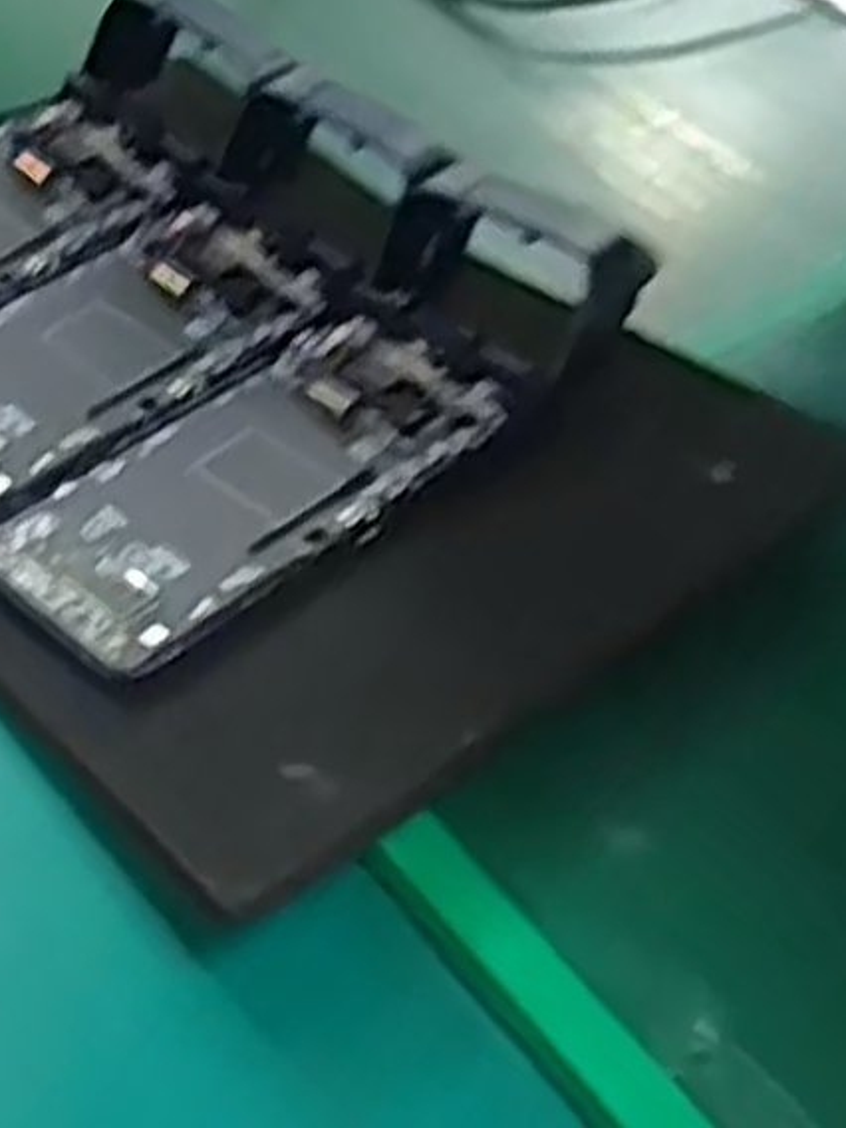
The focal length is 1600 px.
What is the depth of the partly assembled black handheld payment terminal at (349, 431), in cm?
47.5
